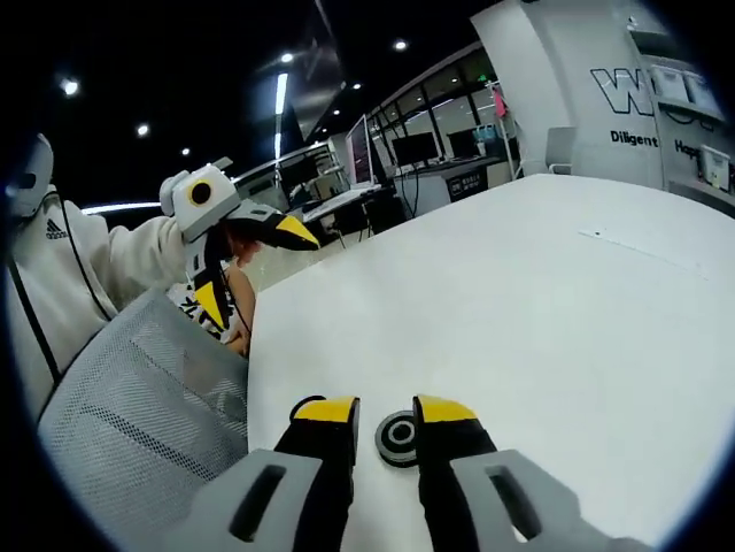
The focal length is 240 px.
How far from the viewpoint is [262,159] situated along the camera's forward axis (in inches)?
168.35

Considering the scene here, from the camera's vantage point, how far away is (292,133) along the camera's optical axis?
388.1 centimetres

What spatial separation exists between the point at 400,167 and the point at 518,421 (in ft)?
9.029

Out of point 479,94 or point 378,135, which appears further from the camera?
point 378,135

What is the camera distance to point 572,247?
0.954 ft

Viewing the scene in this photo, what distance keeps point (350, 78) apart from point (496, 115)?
7.310 ft

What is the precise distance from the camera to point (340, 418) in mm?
81

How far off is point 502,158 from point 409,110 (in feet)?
8.682

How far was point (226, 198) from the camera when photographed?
0.715ft

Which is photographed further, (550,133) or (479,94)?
(479,94)

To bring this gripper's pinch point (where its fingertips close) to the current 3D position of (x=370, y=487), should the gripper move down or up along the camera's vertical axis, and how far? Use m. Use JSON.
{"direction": "down", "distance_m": 0.083}

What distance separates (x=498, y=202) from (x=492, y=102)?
3.209 m

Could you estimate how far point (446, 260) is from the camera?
39.1 centimetres

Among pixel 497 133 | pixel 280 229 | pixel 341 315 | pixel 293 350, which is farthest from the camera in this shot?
pixel 497 133

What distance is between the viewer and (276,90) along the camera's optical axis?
2258mm

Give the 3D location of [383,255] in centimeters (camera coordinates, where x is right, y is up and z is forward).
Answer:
(1.2, 5.5, 50.0)

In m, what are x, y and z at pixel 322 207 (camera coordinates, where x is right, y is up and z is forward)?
(-0.200, 0.272, 0.842)

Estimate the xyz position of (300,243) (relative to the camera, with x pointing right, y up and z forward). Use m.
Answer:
(-0.068, 0.035, 0.207)

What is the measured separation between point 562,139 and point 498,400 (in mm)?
2338

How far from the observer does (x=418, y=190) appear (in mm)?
2169

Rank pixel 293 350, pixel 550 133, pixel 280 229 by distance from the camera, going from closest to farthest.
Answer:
pixel 280 229
pixel 293 350
pixel 550 133

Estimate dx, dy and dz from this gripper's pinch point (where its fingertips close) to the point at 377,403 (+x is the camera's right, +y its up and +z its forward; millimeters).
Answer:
(-4, -45, 72)

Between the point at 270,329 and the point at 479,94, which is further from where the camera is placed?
the point at 479,94

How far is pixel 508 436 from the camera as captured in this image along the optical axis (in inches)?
5.05

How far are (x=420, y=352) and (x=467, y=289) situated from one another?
0.386 feet

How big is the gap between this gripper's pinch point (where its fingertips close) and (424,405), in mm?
39

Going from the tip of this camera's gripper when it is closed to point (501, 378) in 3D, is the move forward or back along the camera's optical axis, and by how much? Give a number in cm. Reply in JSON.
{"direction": "forward", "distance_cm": 4.8}
